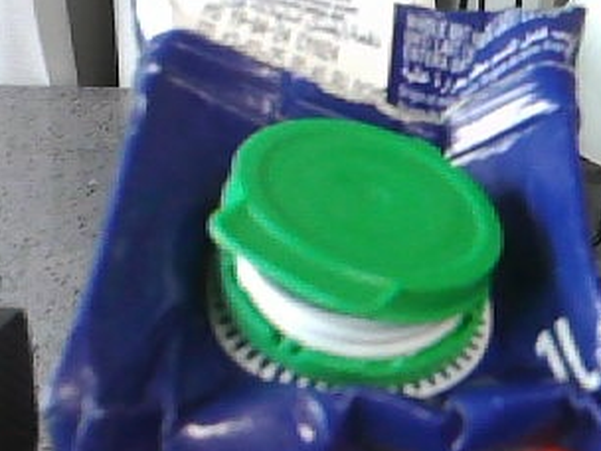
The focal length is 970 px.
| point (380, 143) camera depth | 4.4 in |
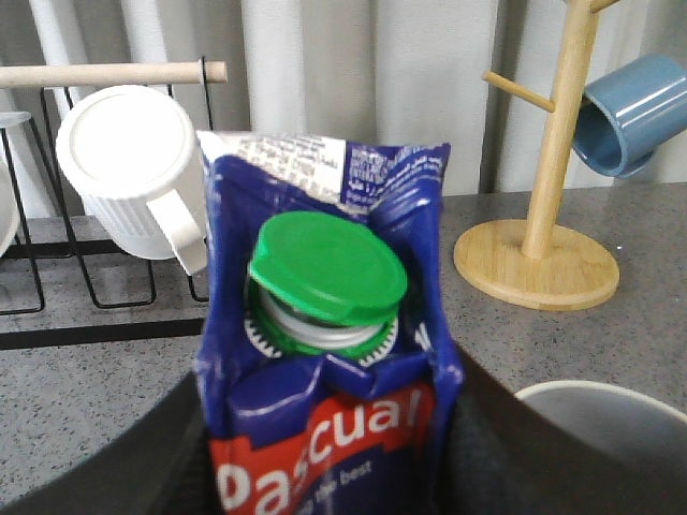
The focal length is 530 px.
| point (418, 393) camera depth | 3.5 in |
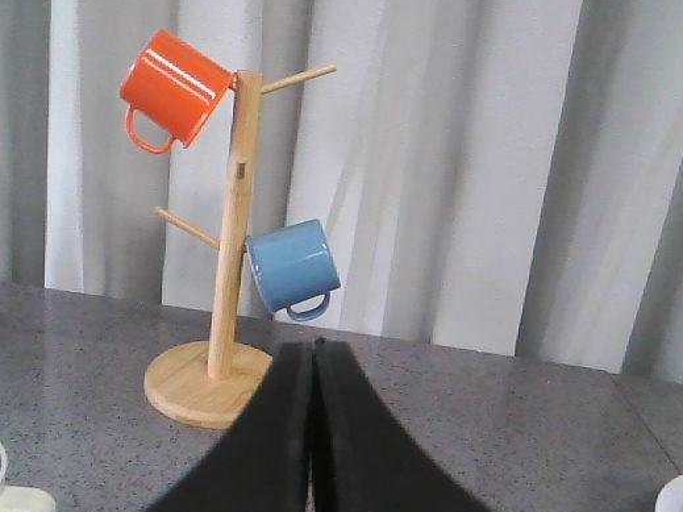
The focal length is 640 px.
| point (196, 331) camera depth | 27.0 in |
